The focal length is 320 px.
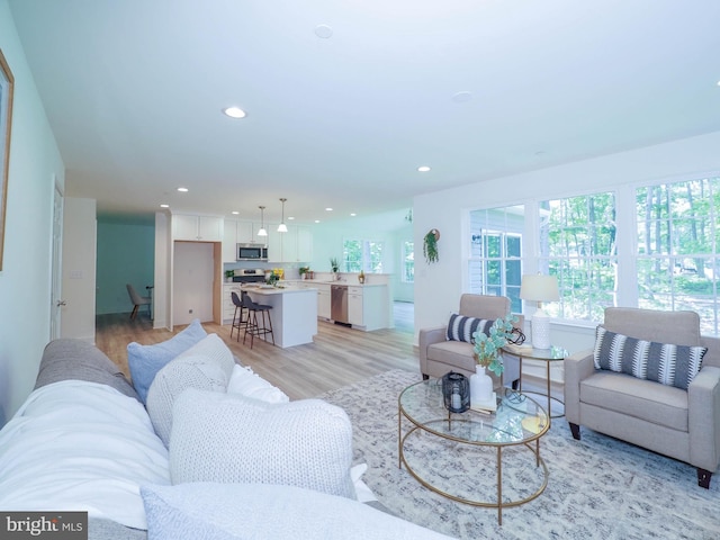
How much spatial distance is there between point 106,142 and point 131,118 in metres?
0.75

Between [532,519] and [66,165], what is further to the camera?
[66,165]

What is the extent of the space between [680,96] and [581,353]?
1.96 metres

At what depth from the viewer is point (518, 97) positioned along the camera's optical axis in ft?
7.20

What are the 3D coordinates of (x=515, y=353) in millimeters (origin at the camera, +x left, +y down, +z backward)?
(-1359, 731, -2818)

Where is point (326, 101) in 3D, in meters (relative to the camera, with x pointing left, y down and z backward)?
(0.23, -1.16, -2.24)

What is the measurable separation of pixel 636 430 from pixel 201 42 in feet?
11.6

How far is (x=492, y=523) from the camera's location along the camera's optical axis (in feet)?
5.57

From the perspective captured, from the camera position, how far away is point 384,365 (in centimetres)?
437

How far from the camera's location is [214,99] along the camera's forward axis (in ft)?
7.25

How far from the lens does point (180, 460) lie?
2.58ft

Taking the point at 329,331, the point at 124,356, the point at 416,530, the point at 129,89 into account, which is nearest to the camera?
the point at 416,530

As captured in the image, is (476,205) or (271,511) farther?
(476,205)

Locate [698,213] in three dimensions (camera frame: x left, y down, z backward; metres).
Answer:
(-3.11, -0.52, -2.97)

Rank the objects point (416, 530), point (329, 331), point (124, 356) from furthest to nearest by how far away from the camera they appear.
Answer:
point (329, 331) → point (124, 356) → point (416, 530)

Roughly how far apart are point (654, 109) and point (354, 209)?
15.7ft

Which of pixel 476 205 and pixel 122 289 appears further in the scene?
pixel 122 289

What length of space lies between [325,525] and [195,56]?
2.18 metres

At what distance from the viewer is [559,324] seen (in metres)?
3.69

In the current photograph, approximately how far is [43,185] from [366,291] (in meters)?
5.05

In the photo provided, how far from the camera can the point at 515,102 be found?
2.27 meters

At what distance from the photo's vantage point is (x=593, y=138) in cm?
293

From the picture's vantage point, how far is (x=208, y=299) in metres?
7.71
